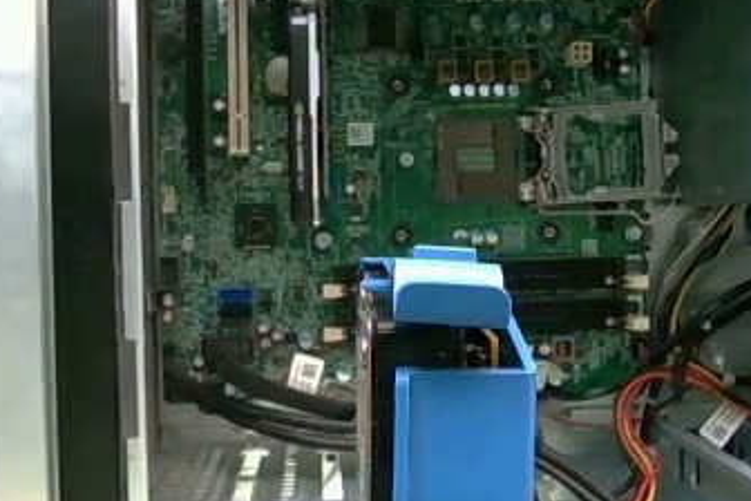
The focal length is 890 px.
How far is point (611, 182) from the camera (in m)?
0.45
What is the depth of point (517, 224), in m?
0.45
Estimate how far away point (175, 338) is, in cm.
43.1
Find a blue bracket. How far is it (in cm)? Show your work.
Position in the image: (463, 421)
Edge pixels: (393, 406), (535, 391)
Size in pixels = √((535 - 393)² + (406 - 391)²) = 143 px
Real size ≈ 1.9 cm
Depth = focal length × real size / size in pixels = 890 × 1.9 / 143 = 11.8 cm
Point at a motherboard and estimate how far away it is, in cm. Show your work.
Position in the image: (365, 101)
Edge pixels: (157, 140), (664, 164)
Size in pixels = √((664 - 157)² + (164 - 140)²) = 508 px
Real size ≈ 24.7 cm
Depth = focal length × real size / size in pixels = 890 × 24.7 / 508 = 43.3 cm
